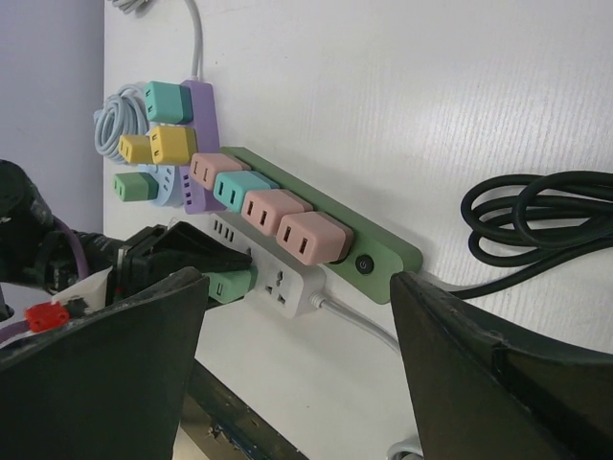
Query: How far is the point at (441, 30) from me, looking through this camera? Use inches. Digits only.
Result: 10.4
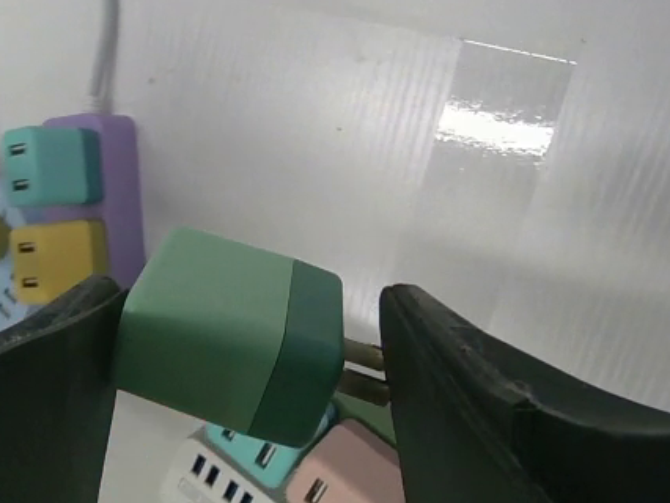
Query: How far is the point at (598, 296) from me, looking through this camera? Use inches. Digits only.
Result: 10.8
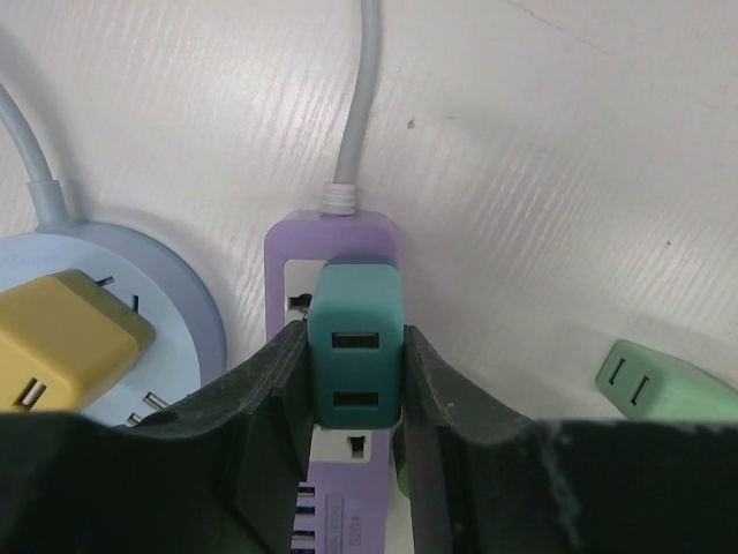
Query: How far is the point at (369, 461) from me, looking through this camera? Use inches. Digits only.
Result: 7.4
